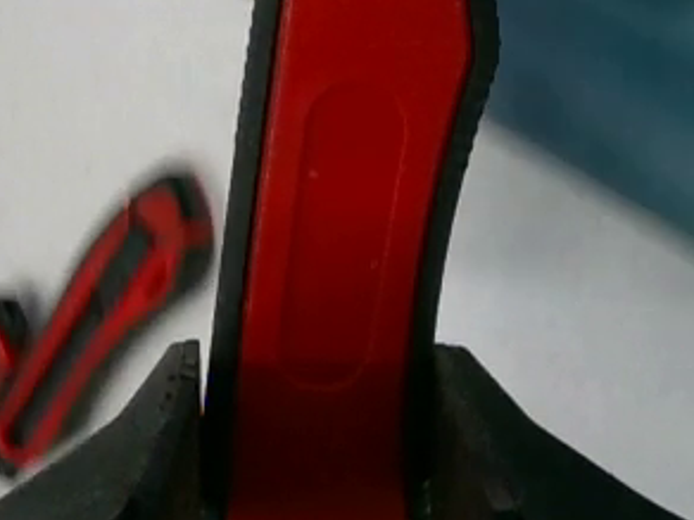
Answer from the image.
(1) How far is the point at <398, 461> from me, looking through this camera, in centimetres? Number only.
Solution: 13.6
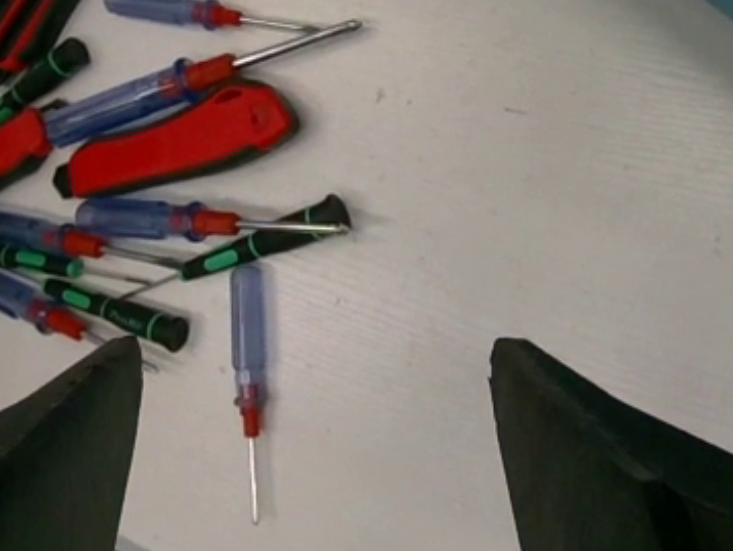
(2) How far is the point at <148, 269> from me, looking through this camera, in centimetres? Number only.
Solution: 42.6
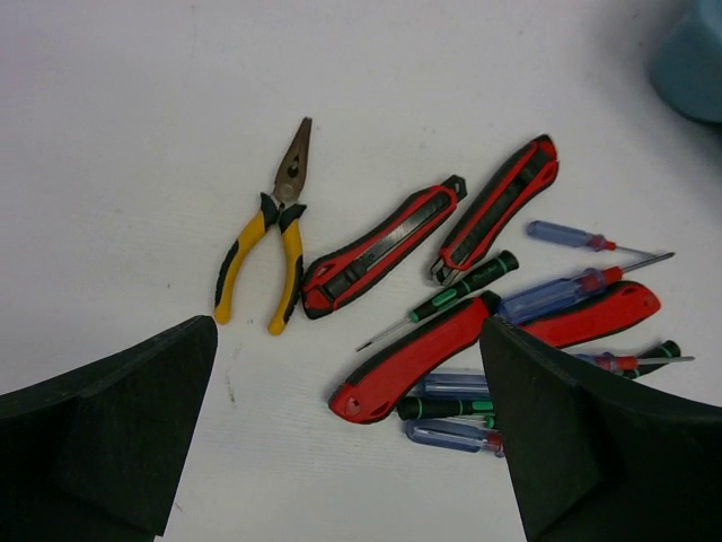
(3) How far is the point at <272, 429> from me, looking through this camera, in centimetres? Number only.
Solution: 31.6
